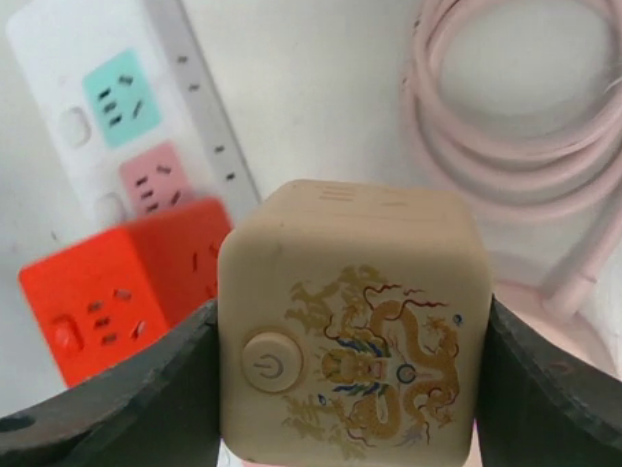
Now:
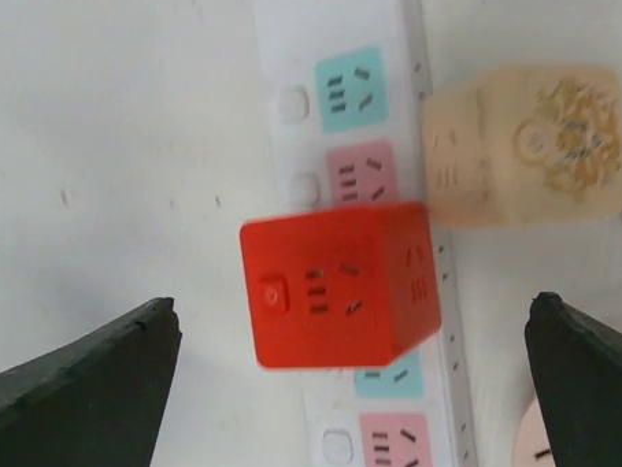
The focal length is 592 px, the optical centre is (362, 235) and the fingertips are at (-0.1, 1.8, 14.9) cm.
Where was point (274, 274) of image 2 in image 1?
[60, 315]
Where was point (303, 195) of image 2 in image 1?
[109, 216]
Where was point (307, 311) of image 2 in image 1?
[99, 344]
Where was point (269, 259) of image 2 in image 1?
[51, 302]
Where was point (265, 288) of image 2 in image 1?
[55, 331]
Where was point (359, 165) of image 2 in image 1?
[151, 173]
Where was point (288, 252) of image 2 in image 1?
[66, 291]
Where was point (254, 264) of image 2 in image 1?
[41, 310]
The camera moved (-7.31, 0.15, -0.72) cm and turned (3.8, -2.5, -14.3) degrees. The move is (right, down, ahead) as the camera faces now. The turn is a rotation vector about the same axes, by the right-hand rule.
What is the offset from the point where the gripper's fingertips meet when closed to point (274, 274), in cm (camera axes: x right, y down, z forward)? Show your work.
Match in image 1: (60, 315)
Lens distortion: small
Corrected for the turn = (60, 315) rotated by (-3.8, 2.5, 14.3) degrees = (75, 280)
Parallax in x = 75 − 274 = -199 px
Pixels from centre = 75 − 362 = -287 px
Depth = (focal length × move right − pixels from centre × move ahead) ÷ parallax = (592 × (-7.31) − (-287) × (-0.72)) ÷ (-199) = (-4327.52 − 206.64) ÷ (-199) = -4534.16 ÷ (-199) = 22.8 cm
Right of the camera = (x − centre x) × depth ÷ focal length = (274 − 362) × 22.8 ÷ 592 = -3.4 cm
Down from the camera = (y − centre y) × depth ÷ focal length = (274 − 235) × 22.8 ÷ 592 = 1.5 cm
From the fingertips = (right, down, depth) − fingertips = (-3.4, 1.5, 22.8) − (-0.1, 1.8, 14.9) = (-3.3, -0.3, 7.9) cm
If I closed now, would that point be between the fingertips? no
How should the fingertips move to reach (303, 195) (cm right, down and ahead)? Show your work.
Match in image 1: (109, 216)
Lens distortion: small
Corrected for the turn = (109, 216) rotated by (-3.8, 2.5, 14.3) degrees = (147, 197)
Parallax in x = 147 − 303 = -156 px
Pixels from centre = 147 − 362 = -215 px
Depth = (focal length × move right − pixels from centre × move ahead) ÷ parallax = (592 × (-7.31) − (-215) × (-0.72)) ÷ (-156) = (-4327.52 − 154.8) ÷ (-156) = -4482.32 ÷ (-156) = 28.7 cm
Right of the camera = (x − centre x) × depth ÷ focal length = (303 − 362) × 28.7 ÷ 592 = -2.9 cm
Down from the camera = (y − centre y) × depth ÷ focal length = (195 − 235) × 28.7 ÷ 592 = -1.9 cm
From the fingertips = (right, down, depth) − fingertips = (-2.9, -1.9, 28.7) − (-0.1, 1.8, 14.9) = (-2.8, -3.7, 13.8) cm
If I closed now, would that point be between the fingertips? no
